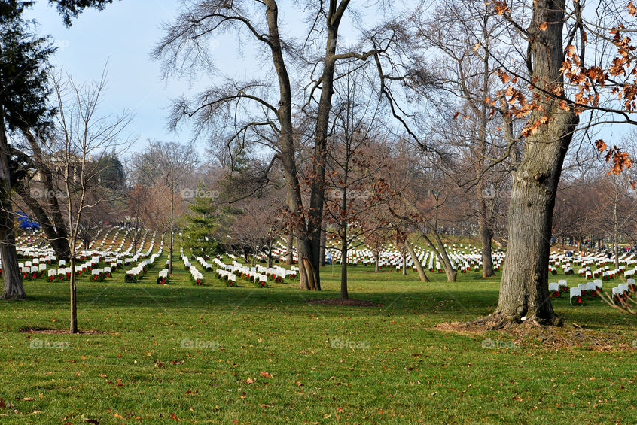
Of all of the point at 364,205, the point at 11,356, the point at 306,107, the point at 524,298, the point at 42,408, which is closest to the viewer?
the point at 42,408

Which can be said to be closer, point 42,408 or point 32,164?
point 42,408

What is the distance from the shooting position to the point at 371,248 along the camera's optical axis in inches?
1210

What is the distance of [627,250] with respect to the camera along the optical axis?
4888 cm

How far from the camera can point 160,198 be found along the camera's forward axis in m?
38.5

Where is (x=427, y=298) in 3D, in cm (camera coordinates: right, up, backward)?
(339, -267, -1707)

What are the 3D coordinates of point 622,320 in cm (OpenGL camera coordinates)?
(671, -239, -1197)

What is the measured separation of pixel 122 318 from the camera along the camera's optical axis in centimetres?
1112

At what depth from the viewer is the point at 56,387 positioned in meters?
5.72

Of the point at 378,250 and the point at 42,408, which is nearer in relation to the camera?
the point at 42,408

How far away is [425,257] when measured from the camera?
137 feet

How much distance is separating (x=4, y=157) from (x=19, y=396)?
11414 mm

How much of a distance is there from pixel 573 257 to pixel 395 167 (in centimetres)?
1873

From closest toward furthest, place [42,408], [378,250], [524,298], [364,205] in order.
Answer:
[42,408] < [524,298] < [364,205] < [378,250]

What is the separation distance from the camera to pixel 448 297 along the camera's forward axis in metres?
17.4

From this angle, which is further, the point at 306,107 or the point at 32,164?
the point at 306,107

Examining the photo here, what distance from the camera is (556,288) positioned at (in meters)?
16.8

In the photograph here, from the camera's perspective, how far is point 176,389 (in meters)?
5.91

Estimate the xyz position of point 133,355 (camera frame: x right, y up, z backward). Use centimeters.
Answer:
(-247, -191, -746)

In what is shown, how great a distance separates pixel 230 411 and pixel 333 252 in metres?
36.1

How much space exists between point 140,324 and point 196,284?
9944 millimetres

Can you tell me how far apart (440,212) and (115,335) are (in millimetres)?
29414

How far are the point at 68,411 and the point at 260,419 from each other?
169 centimetres
